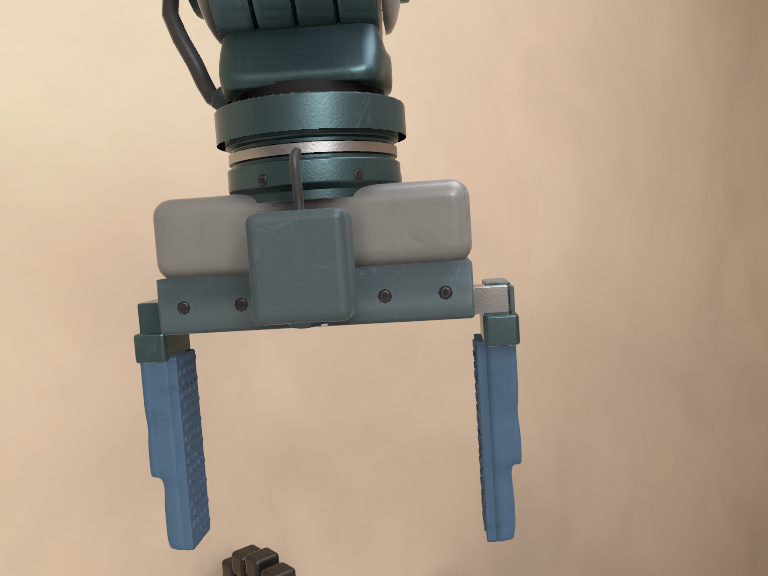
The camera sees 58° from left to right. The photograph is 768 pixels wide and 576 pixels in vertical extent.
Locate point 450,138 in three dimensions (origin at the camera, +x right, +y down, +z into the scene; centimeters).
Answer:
(11.2, -25.3, 117.8)

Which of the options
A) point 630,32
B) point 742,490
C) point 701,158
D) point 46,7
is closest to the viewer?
point 46,7

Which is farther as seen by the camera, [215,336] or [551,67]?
[551,67]

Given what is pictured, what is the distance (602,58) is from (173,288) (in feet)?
4.65

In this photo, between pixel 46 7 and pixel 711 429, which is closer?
pixel 46 7

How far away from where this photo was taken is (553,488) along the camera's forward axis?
137.5 centimetres

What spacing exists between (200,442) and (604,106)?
1.38 metres

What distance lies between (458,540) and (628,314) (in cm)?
65.5

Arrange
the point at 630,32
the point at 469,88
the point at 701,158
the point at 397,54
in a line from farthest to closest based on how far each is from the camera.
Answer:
the point at 701,158 → the point at 630,32 → the point at 469,88 → the point at 397,54

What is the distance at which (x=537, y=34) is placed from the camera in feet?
4.35

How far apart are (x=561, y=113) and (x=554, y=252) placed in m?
0.28

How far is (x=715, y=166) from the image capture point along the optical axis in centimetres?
180.3

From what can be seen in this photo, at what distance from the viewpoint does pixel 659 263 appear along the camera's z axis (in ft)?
5.34

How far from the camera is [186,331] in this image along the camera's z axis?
24.6 cm

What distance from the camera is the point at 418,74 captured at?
1129 mm

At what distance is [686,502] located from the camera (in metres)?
1.73

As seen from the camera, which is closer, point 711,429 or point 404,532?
point 404,532

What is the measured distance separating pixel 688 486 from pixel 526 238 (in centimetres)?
87.1

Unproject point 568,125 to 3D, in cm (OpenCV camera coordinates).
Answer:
(36.8, -32.5, 139.2)

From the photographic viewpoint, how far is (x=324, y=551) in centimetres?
102.1

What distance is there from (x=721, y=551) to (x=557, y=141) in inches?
48.58

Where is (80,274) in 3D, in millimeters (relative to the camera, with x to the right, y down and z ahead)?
(-347, -15, 796)

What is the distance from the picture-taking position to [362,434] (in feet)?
3.49
